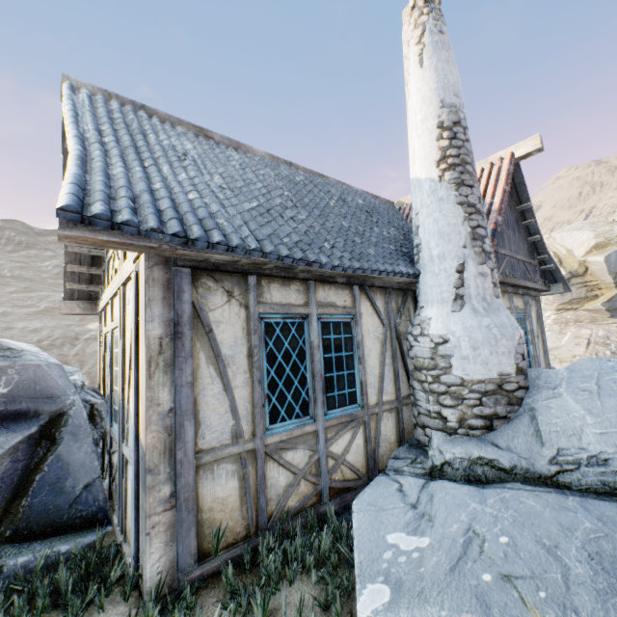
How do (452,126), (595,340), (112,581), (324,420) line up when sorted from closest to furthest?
(112,581) < (324,420) < (452,126) < (595,340)

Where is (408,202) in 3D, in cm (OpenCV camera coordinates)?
(284, -300, 877)

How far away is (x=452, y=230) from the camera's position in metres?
4.62

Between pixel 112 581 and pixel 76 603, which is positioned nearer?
pixel 76 603

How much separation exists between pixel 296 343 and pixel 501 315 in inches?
118

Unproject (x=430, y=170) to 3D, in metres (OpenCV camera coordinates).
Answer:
(1.93, -2.19, 4.89)

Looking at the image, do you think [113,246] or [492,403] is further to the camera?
[492,403]

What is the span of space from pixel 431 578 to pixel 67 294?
22.7 ft

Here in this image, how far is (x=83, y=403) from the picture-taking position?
436cm

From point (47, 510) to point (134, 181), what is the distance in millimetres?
3760

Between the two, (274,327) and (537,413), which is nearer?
(274,327)

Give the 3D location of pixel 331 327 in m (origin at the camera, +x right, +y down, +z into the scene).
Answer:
(0.31, 0.26, 4.20)

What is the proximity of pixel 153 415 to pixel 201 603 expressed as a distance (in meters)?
1.51

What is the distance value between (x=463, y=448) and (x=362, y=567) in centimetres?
211

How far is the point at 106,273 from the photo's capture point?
519 cm

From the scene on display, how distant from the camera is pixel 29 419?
358cm

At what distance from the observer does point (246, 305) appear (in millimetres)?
3447

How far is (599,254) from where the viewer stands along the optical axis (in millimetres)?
27516

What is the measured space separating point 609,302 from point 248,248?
120ft

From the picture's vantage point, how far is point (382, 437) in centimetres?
455

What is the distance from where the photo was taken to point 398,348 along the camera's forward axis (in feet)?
16.7

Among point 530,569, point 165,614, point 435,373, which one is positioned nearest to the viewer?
point 530,569

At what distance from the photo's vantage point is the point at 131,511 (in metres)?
2.90
